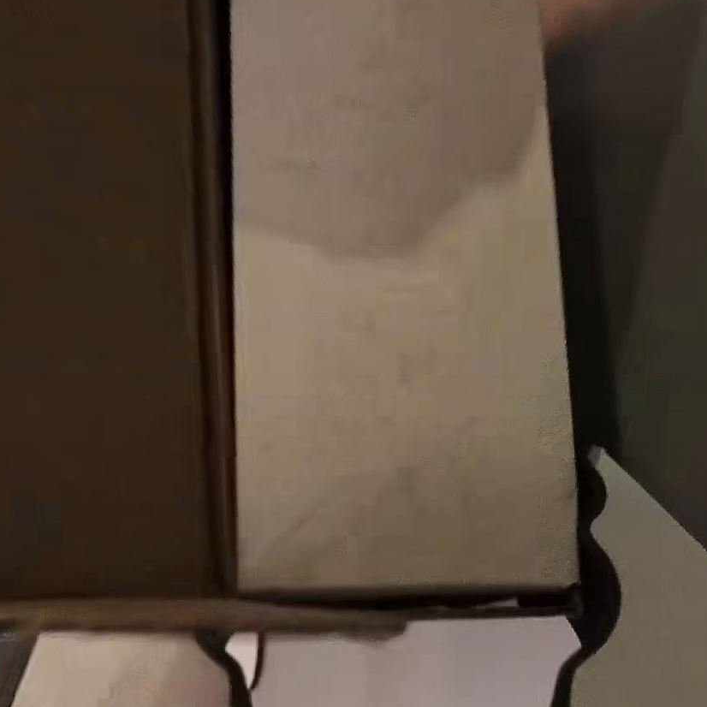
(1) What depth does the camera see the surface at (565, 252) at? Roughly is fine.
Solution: 17 centimetres
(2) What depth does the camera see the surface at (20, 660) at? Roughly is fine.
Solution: 8 centimetres
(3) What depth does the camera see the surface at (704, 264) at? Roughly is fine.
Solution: 13 centimetres
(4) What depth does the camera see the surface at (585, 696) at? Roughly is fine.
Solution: 7 centimetres
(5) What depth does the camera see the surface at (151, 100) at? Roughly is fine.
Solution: 9 centimetres
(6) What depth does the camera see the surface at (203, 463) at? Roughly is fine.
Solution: 8 centimetres
